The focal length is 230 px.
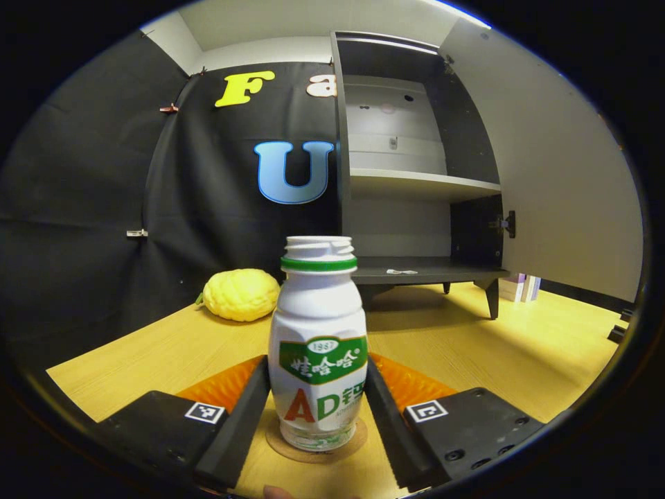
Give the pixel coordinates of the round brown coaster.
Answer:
(316,457)

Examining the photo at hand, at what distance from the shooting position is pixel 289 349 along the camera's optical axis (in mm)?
94

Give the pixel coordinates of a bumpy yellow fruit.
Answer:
(240, 294)

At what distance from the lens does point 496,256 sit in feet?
1.35

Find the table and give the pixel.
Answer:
(497, 346)

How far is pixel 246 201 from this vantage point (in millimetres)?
784

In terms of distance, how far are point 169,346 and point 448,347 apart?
0.50 meters

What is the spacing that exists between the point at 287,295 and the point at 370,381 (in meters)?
0.08

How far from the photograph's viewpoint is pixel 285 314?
101 mm

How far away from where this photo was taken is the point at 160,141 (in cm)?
65.9

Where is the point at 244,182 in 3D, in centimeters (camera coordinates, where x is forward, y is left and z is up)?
(77.8, 33.6, 29.8)

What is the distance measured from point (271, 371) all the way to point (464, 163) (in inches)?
27.74

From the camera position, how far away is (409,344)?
1.165 feet

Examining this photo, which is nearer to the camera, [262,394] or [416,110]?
[262,394]

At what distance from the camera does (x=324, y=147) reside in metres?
0.80

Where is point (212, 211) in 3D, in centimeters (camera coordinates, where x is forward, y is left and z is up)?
(76.5, 46.8, 17.4)

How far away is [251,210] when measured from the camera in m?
0.79

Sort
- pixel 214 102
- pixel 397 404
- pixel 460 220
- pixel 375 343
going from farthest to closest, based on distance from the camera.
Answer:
pixel 214 102 > pixel 460 220 > pixel 375 343 > pixel 397 404

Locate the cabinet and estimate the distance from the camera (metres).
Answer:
(412, 172), 0.359 metres

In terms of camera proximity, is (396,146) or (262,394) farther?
(396,146)

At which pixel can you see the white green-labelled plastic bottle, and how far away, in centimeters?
[317,346], 9.1 centimeters

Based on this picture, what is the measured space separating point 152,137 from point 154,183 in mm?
260
